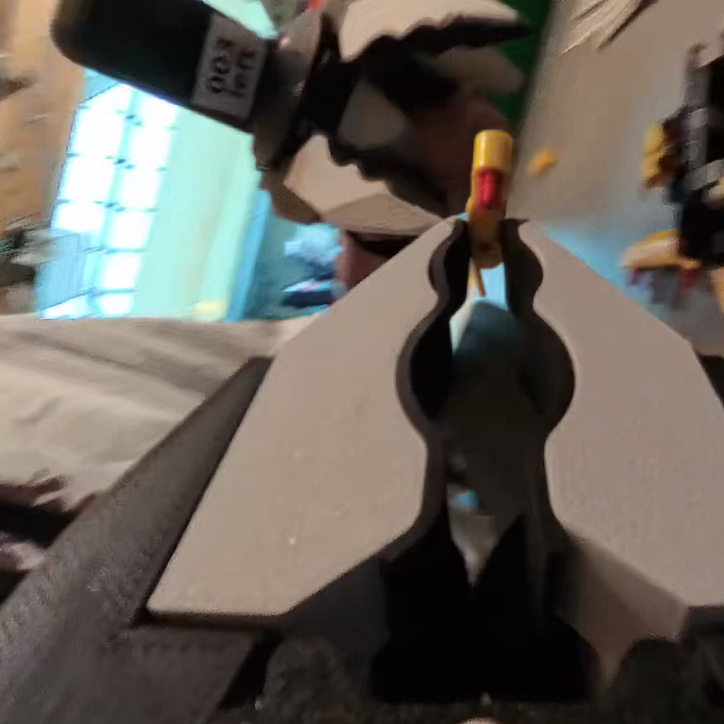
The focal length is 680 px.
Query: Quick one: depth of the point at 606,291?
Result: About 0.102 meters
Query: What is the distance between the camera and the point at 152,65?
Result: About 0.283 meters
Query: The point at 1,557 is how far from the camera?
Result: About 0.316 meters
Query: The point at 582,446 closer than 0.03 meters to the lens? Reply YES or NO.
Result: NO
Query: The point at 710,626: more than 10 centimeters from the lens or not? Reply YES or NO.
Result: NO
